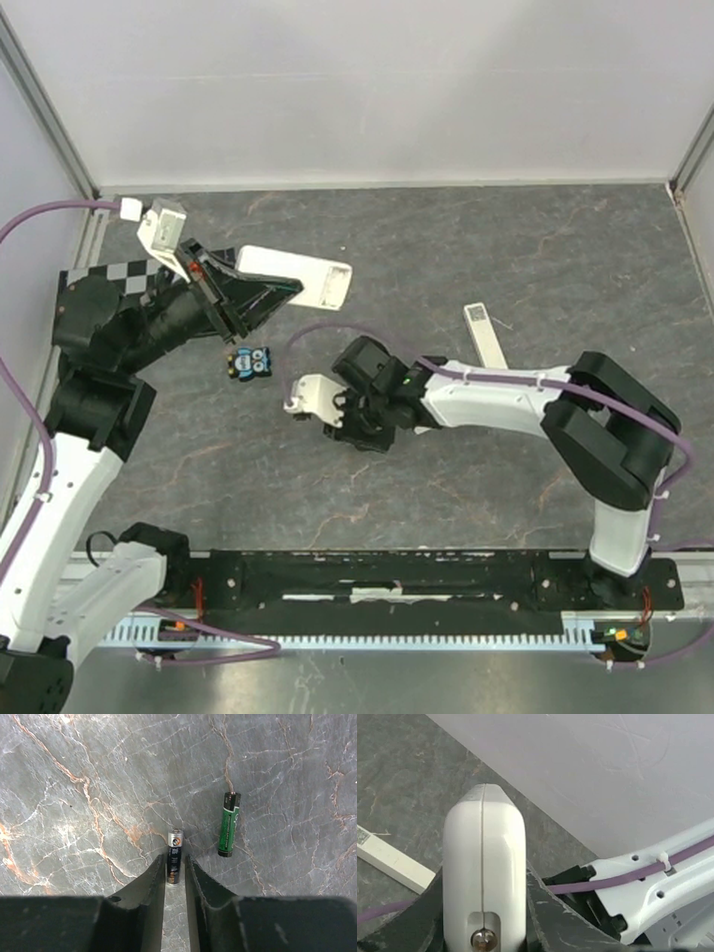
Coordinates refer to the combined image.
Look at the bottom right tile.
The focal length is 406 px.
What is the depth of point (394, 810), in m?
0.68
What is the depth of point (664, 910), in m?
0.31
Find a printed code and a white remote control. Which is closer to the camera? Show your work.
Printed code: pixel (358, 834), depth ≈ 58.4 cm
White remote control: pixel (484, 841), depth ≈ 8.1 cm
Depths: 8.1 < 58.4
Closer: white remote control
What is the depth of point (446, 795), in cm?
77.6
